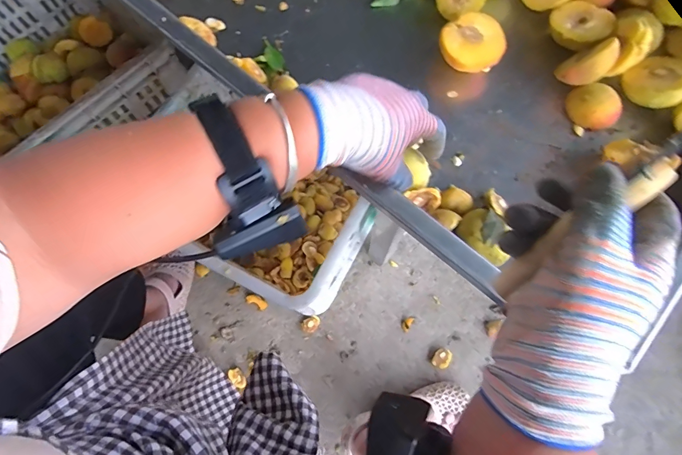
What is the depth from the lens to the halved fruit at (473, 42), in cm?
44.8
